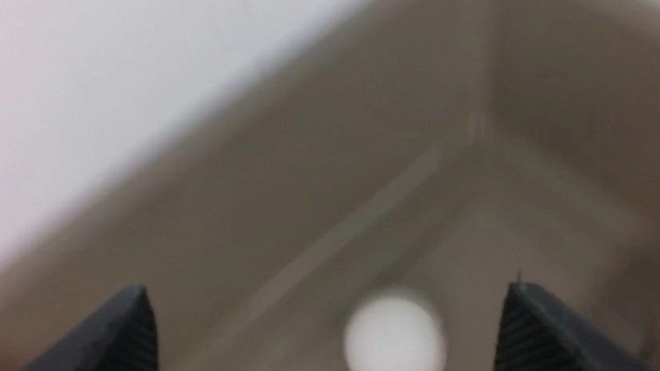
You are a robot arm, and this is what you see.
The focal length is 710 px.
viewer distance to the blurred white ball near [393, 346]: 28.2 cm
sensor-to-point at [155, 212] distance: 26.9 cm
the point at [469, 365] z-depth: 27.8 cm
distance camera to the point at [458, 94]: 34.9 cm
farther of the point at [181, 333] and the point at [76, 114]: the point at [181, 333]
